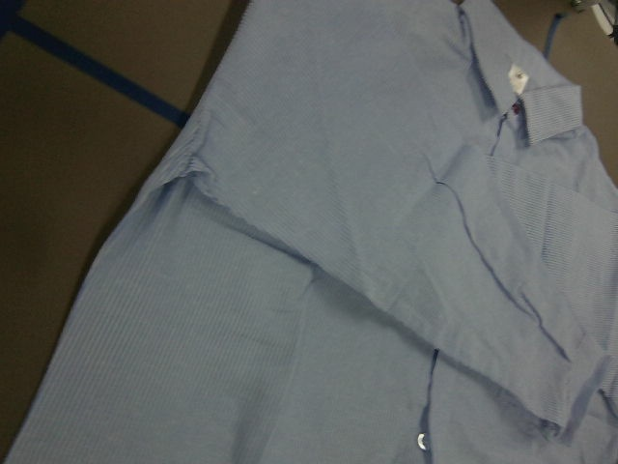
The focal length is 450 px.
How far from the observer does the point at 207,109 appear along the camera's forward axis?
0.914 feet

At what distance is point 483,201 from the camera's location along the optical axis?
0.401 metres

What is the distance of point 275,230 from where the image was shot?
0.291 meters

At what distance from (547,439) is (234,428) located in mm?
323

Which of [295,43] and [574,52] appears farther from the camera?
[574,52]

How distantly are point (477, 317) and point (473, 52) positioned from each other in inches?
9.50

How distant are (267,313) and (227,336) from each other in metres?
0.030

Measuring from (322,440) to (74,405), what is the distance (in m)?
0.157

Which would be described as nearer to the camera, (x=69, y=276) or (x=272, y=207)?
(x=69, y=276)

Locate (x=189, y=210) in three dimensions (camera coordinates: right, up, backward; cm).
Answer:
(-7.1, 1.5, -26.7)

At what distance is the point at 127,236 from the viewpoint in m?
0.248

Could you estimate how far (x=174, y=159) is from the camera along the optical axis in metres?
0.266

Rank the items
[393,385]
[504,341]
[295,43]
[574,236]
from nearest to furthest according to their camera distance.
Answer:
[295,43] → [393,385] → [504,341] → [574,236]

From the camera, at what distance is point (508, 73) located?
44.0 cm

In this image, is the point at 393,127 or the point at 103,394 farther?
the point at 393,127

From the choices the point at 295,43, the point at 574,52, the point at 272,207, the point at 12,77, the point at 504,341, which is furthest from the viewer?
the point at 574,52

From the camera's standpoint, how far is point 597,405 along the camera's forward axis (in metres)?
0.474

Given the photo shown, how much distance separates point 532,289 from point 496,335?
69 millimetres

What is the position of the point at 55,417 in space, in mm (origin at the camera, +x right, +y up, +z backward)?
(-127, -91, -224)

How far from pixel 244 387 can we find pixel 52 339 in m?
0.110

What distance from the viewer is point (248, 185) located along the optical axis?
11.35 inches

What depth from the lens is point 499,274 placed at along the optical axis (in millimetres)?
405

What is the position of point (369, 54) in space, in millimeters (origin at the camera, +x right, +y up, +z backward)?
(47, 140, -351)
